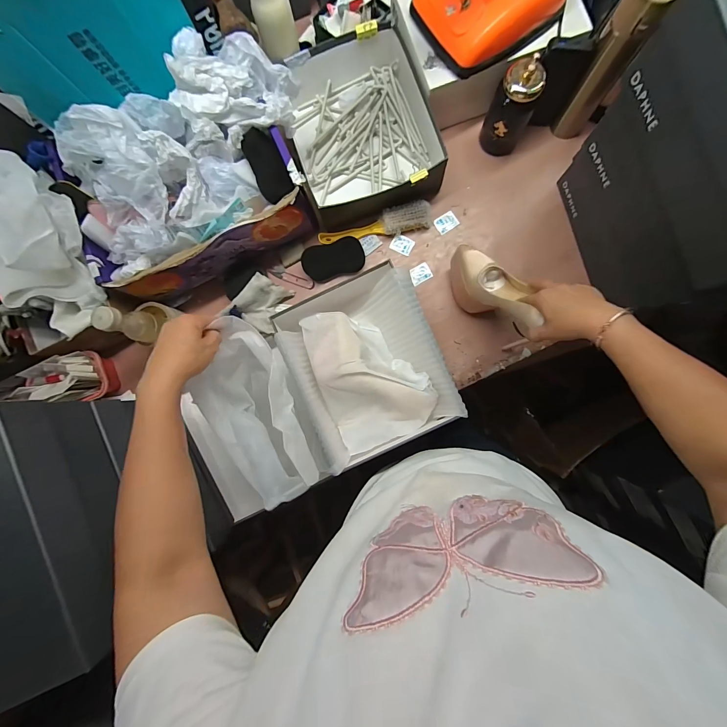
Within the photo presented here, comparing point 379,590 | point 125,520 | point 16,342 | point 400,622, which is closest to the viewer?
point 400,622

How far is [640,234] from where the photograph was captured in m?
0.45

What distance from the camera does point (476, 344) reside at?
64.3 centimetres

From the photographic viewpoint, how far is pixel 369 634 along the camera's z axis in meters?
0.22

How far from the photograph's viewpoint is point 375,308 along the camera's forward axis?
614mm

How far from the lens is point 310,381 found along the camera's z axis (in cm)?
58.3

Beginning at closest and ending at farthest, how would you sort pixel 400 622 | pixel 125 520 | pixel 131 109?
pixel 400 622, pixel 125 520, pixel 131 109

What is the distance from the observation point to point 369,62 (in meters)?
0.66

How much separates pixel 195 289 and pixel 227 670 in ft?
2.15

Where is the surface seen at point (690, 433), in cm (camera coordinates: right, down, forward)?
(32.0, 6.8, 31.2)

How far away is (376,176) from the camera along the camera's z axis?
2.181 ft

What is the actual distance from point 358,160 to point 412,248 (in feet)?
0.72

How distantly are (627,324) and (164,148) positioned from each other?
70.2cm

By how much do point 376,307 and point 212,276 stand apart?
1.176 feet

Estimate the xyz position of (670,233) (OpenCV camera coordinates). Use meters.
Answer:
(0.385, -0.163, 0.401)

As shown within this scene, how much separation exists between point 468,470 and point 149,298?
0.67 meters

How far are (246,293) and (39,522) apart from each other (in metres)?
0.45

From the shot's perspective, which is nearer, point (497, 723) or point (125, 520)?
point (497, 723)

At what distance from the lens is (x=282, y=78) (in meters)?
0.53

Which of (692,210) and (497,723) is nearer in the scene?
(497,723)

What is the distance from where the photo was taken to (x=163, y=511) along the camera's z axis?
0.32 meters

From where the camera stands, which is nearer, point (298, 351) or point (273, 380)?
point (273, 380)

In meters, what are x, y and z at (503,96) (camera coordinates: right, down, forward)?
(0.245, -0.468, 0.560)
